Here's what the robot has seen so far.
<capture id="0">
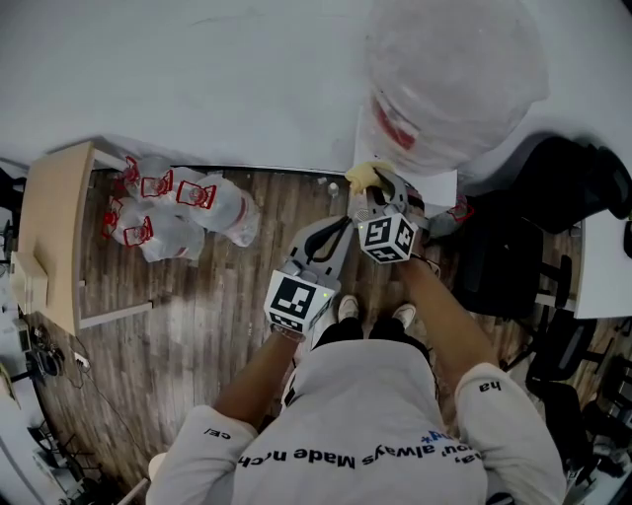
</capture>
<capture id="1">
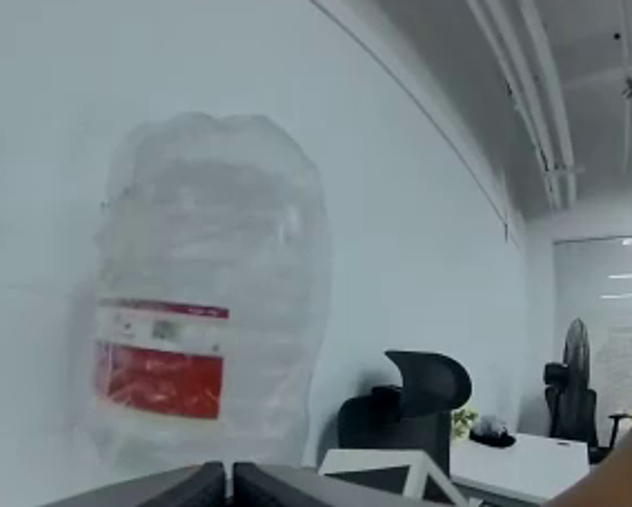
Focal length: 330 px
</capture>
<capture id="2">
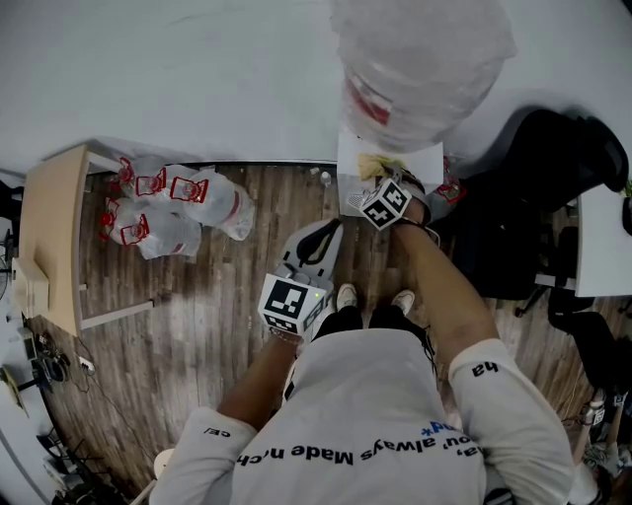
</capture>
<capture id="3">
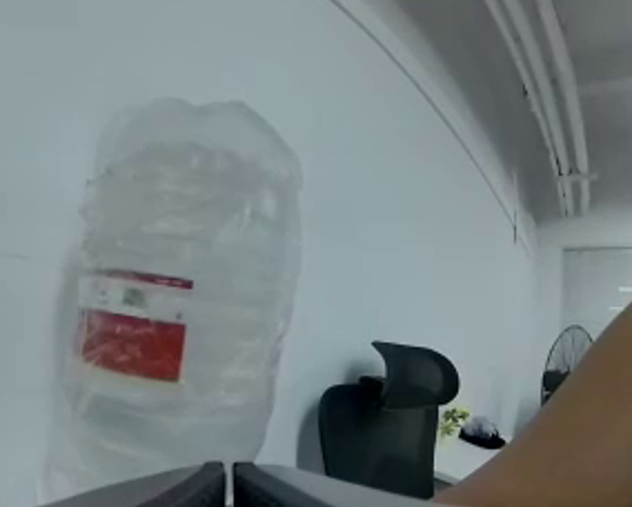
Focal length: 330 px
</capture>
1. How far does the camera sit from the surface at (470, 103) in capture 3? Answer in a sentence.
The surface at (470, 103) in capture 3 sits 190.8 cm from the camera.
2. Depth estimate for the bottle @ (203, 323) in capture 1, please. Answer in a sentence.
From the look of it, the bottle @ (203, 323) in capture 1 is 24.8 cm from the camera.
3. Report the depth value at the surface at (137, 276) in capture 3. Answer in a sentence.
The distance from the camera to the surface at (137, 276) in capture 3 comes out to 26.1 cm.
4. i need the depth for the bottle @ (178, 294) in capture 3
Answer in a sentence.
From the look of it, the bottle @ (178, 294) in capture 3 is 26.7 cm from the camera.
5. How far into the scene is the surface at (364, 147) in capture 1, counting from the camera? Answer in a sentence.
The depth of the surface at (364, 147) in capture 1 is 98.0 cm.
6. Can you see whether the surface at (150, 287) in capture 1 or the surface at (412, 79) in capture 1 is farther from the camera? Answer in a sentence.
Measured from the camera, the farther of the surface at (150, 287) in capture 1 and the surface at (412, 79) in capture 1 is the surface at (412, 79) in capture 1.
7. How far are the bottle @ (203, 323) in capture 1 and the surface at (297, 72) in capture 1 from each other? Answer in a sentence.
The bottle @ (203, 323) in capture 1 and the surface at (297, 72) in capture 1 sit about 74.8 cm from each other.
